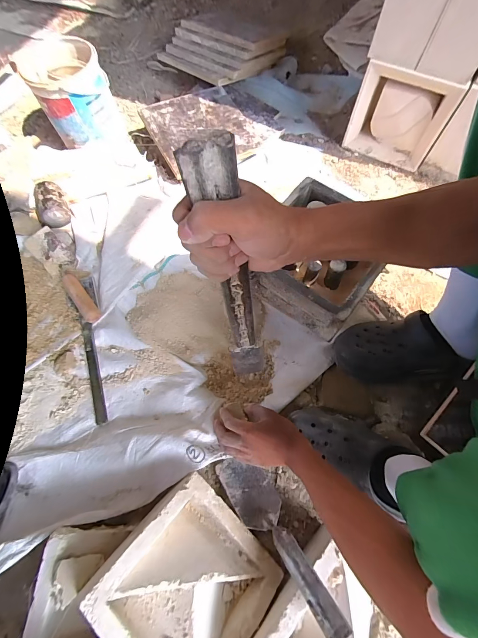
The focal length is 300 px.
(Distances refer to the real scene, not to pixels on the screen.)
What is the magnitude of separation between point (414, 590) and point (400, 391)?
0.413 m

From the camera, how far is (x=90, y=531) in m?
0.457

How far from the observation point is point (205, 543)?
445mm

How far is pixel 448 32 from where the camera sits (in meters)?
0.530

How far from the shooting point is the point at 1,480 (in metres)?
0.507

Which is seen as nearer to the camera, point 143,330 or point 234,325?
point 234,325

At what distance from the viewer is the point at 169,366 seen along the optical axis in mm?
597

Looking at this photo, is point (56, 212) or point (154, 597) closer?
point (154, 597)

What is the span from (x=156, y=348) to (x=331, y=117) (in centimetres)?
79.2

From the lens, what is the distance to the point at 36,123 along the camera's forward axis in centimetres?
81.5

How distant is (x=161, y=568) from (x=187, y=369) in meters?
0.303

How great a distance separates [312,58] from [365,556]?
4.044 feet

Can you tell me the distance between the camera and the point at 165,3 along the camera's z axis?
1.004 meters

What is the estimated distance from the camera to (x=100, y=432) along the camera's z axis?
0.544 m

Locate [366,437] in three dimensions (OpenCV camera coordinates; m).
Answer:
(0.188, 0.174, 0.436)

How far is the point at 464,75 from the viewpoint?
1.863ft

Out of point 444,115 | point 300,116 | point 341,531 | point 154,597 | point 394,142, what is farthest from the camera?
point 300,116

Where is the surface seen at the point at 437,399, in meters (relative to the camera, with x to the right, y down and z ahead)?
(0.385, 0.156, 0.576)

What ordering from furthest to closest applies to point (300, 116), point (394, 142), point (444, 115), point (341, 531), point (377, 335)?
point (300, 116) → point (394, 142) → point (444, 115) → point (377, 335) → point (341, 531)

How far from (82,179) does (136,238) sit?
0.216 metres

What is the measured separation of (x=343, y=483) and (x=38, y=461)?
509 millimetres

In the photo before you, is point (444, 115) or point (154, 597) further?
point (444, 115)

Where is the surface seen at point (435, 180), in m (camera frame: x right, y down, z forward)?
(0.497, -0.350, 0.749)
